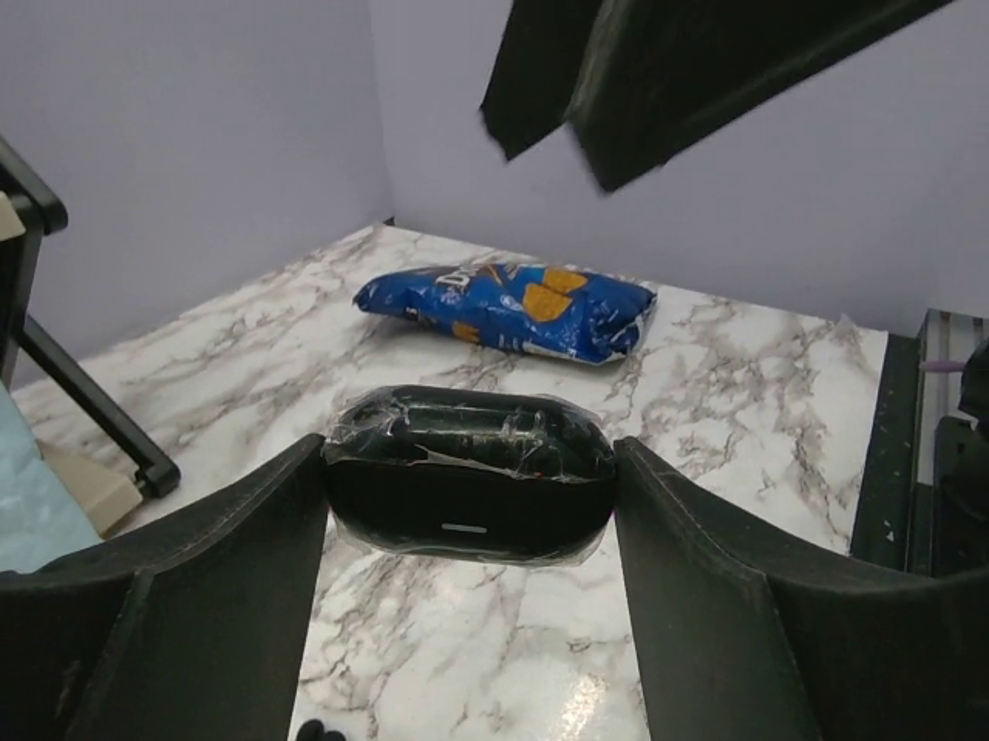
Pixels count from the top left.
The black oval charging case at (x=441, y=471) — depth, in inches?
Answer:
It's roughly 5.0 inches from the lens.
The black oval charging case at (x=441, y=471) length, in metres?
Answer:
My estimate is 0.063 metres.
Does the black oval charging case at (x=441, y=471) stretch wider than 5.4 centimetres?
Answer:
no
